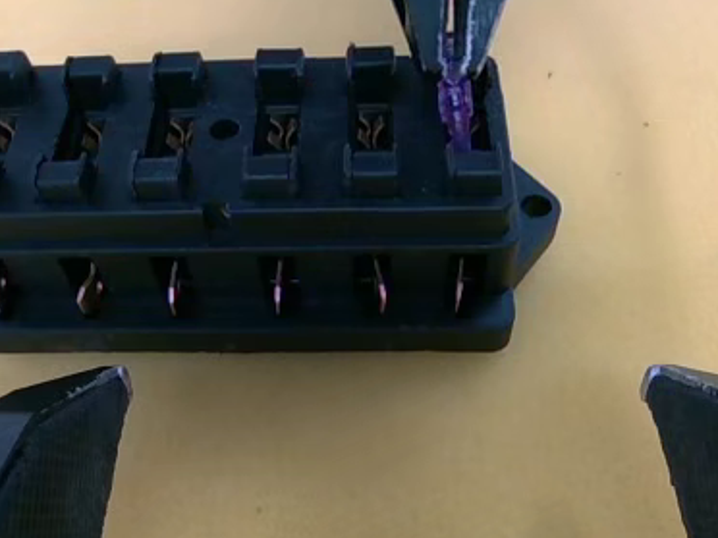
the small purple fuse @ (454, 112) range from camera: 11.6 centimetres.
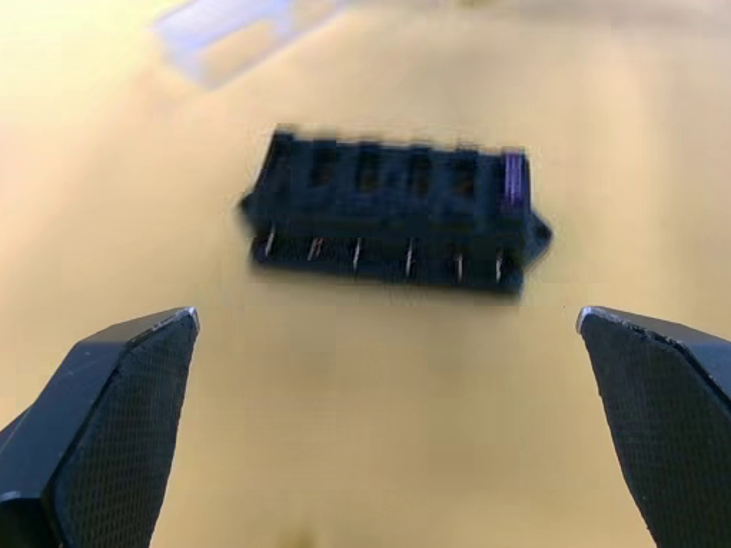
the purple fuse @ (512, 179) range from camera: 17.9 centimetres.
